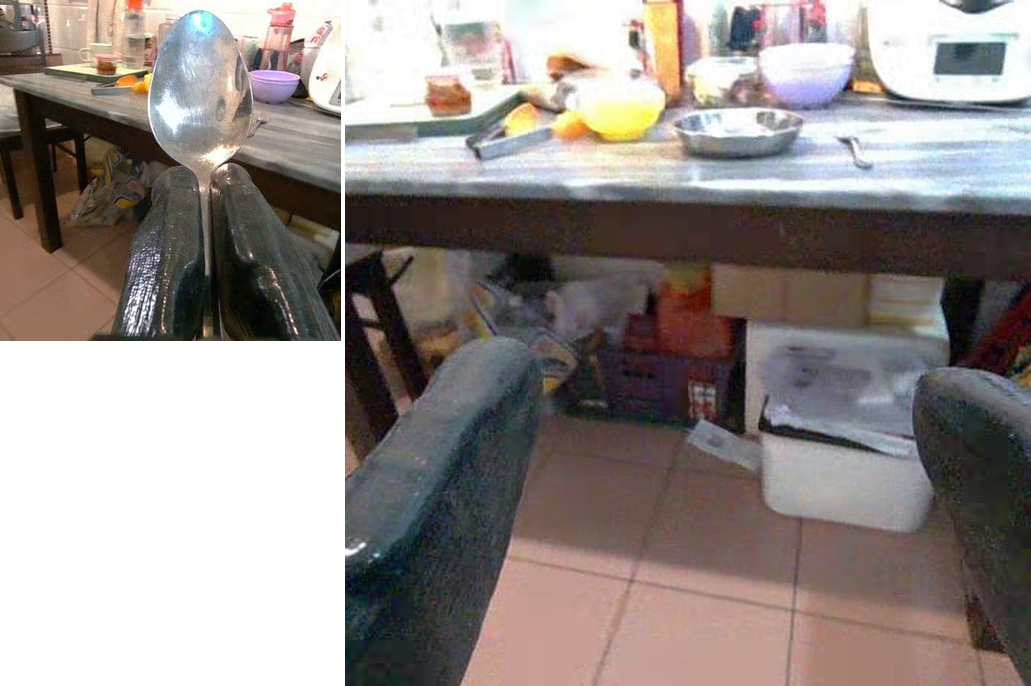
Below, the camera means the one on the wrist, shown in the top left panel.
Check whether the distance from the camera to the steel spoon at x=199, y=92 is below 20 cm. yes
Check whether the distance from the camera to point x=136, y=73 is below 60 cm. no
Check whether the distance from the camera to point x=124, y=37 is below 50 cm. no
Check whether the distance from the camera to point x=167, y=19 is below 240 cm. yes
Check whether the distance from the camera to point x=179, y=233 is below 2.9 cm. no
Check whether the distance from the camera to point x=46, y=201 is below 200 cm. yes
